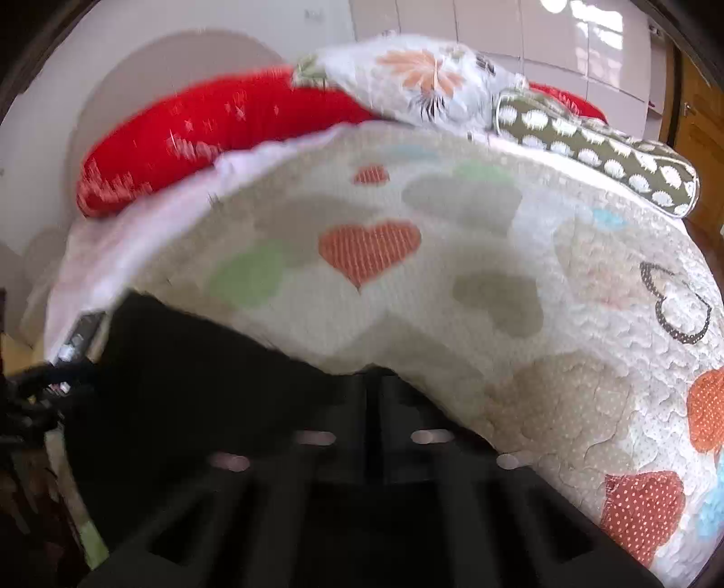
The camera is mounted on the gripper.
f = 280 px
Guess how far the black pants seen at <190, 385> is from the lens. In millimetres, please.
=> It's 139 millimetres away.
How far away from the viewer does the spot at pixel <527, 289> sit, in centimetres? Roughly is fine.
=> About 18 centimetres.
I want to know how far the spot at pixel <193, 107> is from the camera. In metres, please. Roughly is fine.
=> About 0.41 metres from the camera.
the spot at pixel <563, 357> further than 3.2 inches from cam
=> Yes.
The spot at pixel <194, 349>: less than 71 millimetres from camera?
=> No.
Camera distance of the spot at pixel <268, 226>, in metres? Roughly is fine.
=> Somewhere near 0.28 metres.
